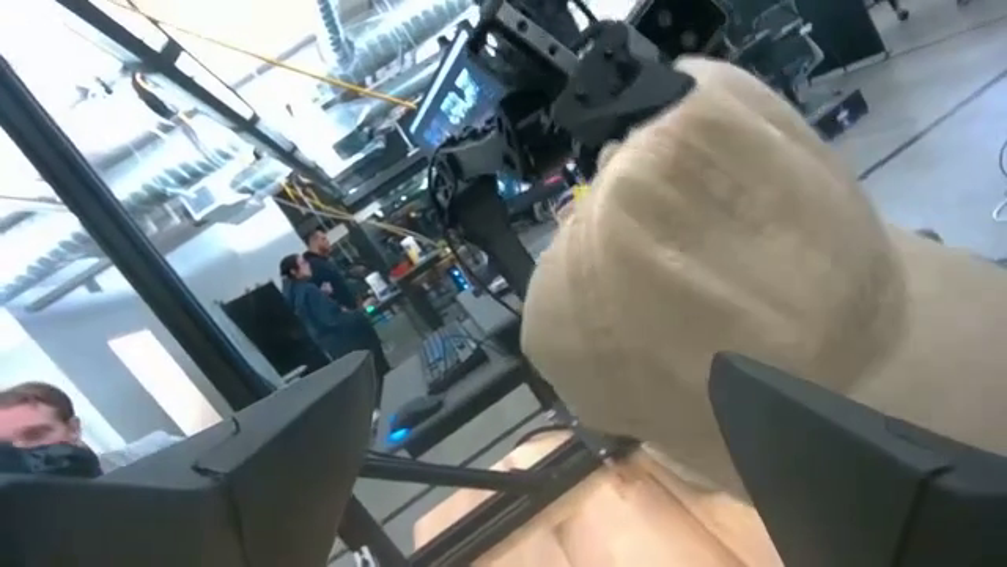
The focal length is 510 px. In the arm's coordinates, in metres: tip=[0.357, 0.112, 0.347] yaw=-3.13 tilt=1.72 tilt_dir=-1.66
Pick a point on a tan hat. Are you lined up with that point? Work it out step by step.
Tan hat: pixel (726, 251)
Spot straight below the gripper: below the picture
Gap right in the picture: about 0.065 m
Gap up in the picture: about 0.065 m
Picture right, in the arm's axes = (cos(yaw), sin(yaw)) = (cos(-3.13), sin(-3.13)) = (-1.000, -0.012)
Picture up, in the arm's axes = (-sin(yaw), cos(yaw)) = (0.012, -1.000)
Move = gap right * picture right + gap up * picture up = 0.065 * (-1.000, -0.012) + 0.065 * (0.012, -1.000) = (-0.064, -0.066) m
Goal = tip + move = (0.357, 0.112) + (-0.064, -0.066) = (0.293, 0.046) m
Distance to move = sqrt((-0.064)^2 + (-0.066)^2) = 0.092 m
Lined up (within 0.02 m)? 0.092 >= 0.02, so no
